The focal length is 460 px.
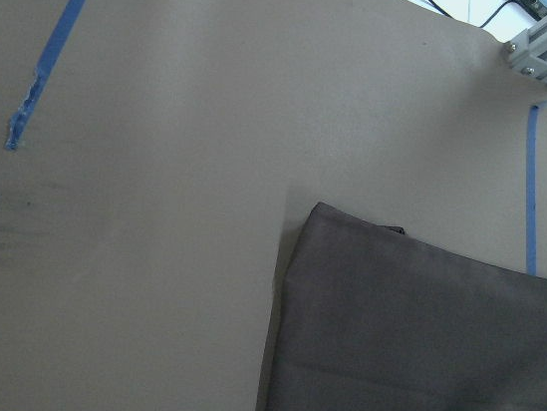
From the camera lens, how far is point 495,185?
0.404 meters

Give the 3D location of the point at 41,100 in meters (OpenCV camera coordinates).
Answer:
(-0.150, -0.068, 0.294)

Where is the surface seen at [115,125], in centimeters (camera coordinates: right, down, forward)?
(-10.6, -5.4, 30.6)

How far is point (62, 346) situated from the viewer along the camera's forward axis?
25.8 cm

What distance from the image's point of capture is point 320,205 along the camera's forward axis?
33.5 cm

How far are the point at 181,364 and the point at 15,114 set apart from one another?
0.187m

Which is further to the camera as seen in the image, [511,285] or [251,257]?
[511,285]

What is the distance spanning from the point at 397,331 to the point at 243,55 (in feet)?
0.766

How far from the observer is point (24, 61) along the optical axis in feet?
0.976

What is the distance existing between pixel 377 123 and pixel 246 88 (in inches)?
4.40

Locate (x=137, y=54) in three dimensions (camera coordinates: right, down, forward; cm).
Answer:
(-9.7, -10.8, 32.7)

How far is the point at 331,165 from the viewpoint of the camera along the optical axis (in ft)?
1.163

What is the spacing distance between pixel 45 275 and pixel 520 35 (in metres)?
0.451

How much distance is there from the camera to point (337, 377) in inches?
11.99

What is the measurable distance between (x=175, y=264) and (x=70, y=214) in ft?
0.234

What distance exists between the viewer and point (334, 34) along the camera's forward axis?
39.4 cm

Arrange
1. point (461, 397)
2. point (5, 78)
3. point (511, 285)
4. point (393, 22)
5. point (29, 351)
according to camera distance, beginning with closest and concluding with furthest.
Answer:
1. point (29, 351)
2. point (5, 78)
3. point (461, 397)
4. point (511, 285)
5. point (393, 22)

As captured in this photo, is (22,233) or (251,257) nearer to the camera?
(22,233)

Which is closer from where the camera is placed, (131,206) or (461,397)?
(131,206)

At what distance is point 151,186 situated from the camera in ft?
0.993

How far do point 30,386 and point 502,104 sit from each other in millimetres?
438

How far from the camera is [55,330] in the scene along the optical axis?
0.259m

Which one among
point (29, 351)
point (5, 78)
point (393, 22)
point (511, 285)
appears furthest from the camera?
point (393, 22)
